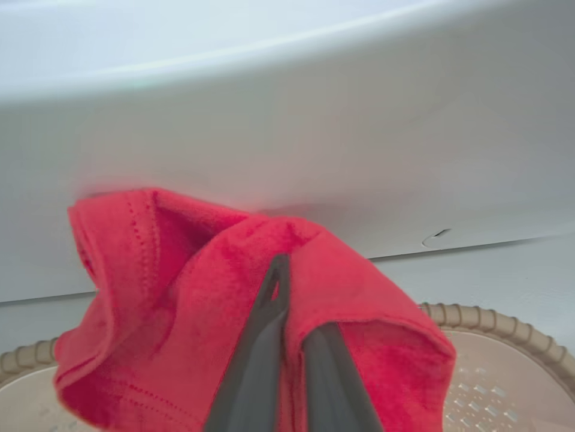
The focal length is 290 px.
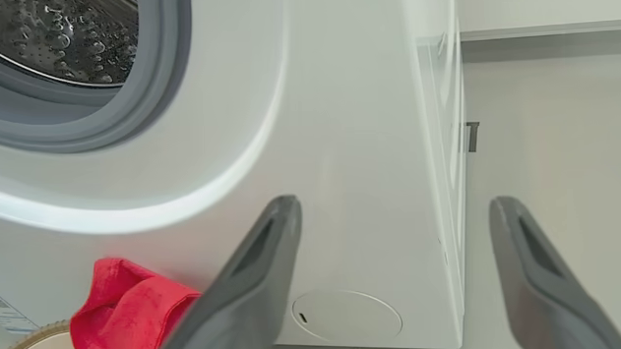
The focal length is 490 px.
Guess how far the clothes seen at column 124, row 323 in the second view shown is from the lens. 45.8 cm
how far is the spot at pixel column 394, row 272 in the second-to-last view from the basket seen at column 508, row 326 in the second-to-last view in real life 16.0 cm
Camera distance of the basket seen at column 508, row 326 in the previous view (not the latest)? 11.0 cm
